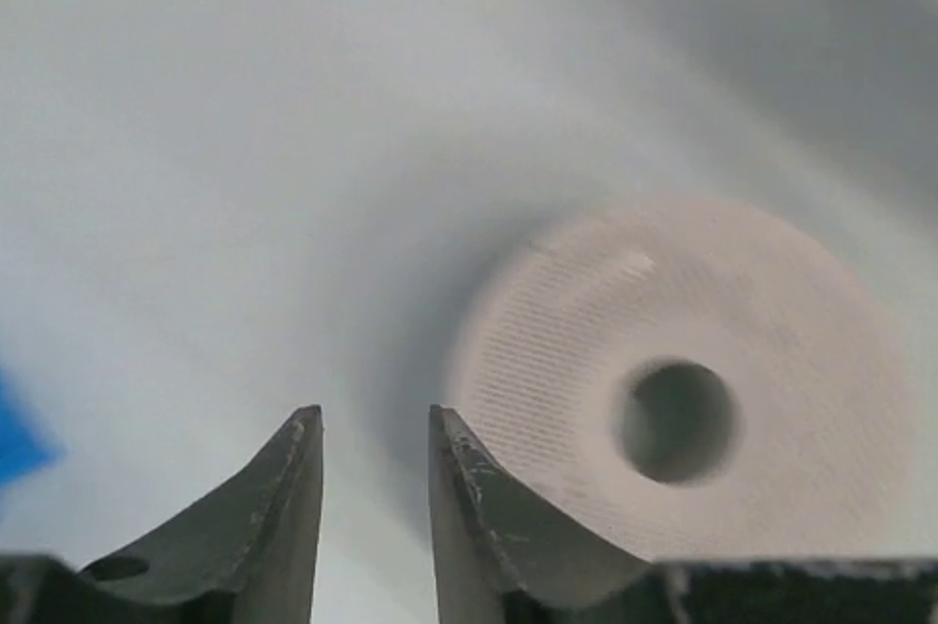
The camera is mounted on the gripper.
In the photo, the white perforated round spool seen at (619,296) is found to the right of the gripper.
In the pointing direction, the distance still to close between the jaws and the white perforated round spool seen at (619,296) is 133 millimetres.
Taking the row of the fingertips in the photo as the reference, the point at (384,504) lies below it.
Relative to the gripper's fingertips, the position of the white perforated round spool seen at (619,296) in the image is higher.
